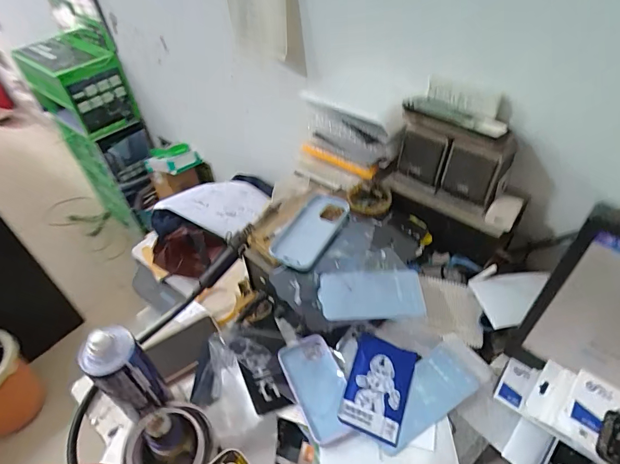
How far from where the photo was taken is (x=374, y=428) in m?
0.502

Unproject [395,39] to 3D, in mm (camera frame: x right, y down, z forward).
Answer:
(107, -240, 491)

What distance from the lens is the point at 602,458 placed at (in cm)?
42.9

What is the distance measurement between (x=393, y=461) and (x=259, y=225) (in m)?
0.391

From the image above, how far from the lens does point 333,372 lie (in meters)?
0.557

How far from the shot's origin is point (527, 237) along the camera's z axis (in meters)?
0.694

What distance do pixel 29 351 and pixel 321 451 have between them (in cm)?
145.2

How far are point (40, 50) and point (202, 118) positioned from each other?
2.532 feet

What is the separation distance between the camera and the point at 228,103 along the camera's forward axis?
1058 mm

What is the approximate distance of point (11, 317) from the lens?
1416mm

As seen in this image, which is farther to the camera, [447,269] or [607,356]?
[447,269]

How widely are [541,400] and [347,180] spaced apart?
473mm

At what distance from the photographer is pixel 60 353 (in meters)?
1.492

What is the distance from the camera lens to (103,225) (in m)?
1.933

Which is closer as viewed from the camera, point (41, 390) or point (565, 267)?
point (565, 267)

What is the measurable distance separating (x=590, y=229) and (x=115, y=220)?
1.953 meters

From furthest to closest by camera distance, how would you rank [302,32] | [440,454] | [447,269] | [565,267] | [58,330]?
1. [58,330]
2. [447,269]
3. [302,32]
4. [440,454]
5. [565,267]

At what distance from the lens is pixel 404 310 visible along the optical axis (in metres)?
0.544

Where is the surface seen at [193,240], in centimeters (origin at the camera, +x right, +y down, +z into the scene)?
(-26.2, 1.9, 88.0)

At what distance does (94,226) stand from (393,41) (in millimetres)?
1883

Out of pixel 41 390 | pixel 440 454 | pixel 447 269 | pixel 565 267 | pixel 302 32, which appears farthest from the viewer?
pixel 41 390

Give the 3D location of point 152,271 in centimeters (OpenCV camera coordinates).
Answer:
(-40.3, 10.2, 100.6)

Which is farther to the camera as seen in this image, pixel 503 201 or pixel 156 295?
pixel 156 295
